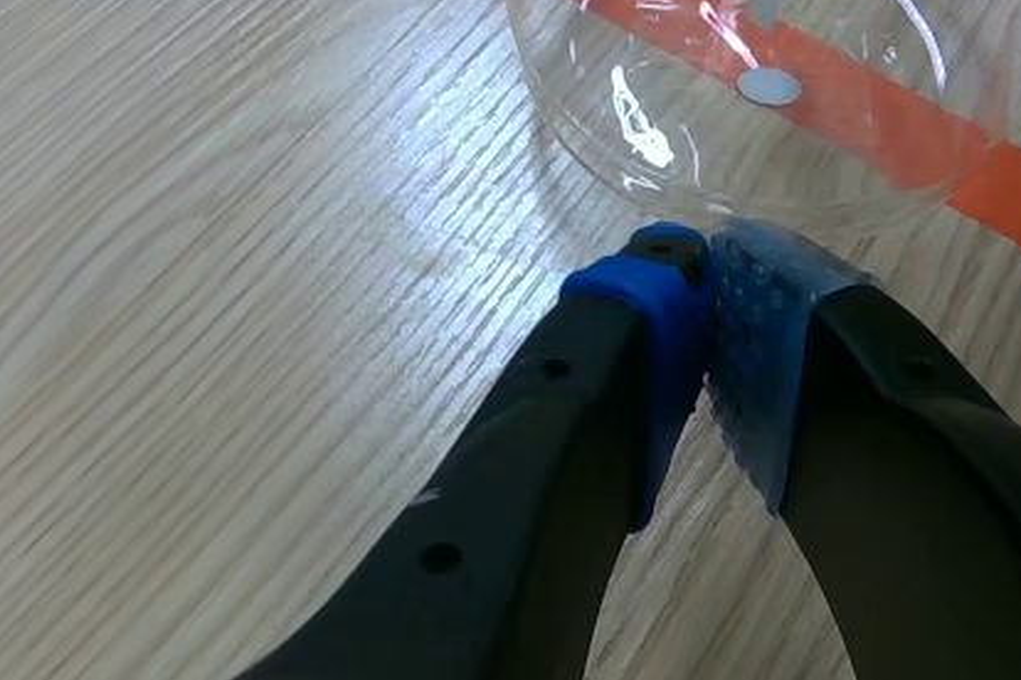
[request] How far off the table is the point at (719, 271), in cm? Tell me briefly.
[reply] Its height is 4.5 centimetres.
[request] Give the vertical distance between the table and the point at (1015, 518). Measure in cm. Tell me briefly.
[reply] It's 8.2 centimetres up.
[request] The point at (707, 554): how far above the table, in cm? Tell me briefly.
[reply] It's 0.0 centimetres up.
